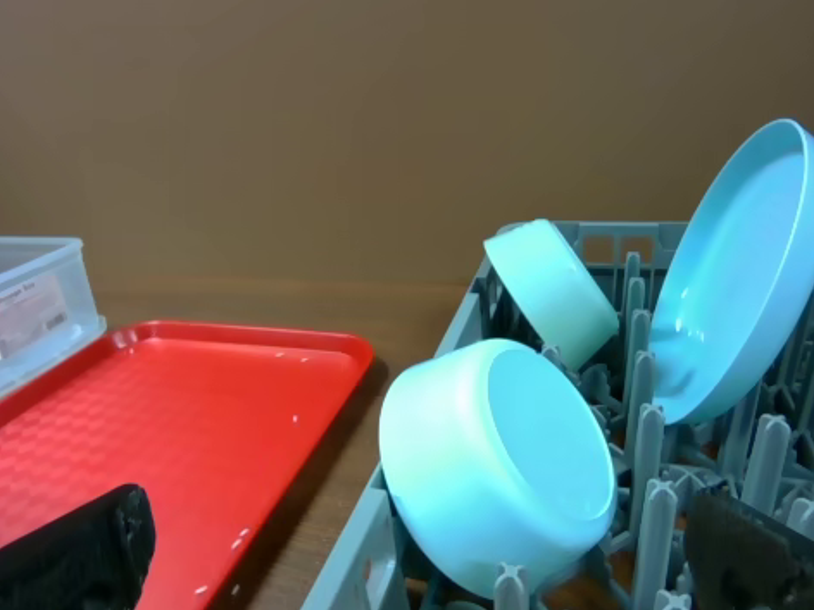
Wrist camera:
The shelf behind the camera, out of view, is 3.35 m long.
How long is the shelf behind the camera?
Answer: 3.35 m
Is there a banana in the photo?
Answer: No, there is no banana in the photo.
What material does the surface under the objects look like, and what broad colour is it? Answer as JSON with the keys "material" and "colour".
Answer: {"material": "wood", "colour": "brown"}
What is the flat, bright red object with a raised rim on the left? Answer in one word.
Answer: Tray
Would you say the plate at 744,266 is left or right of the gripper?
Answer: right
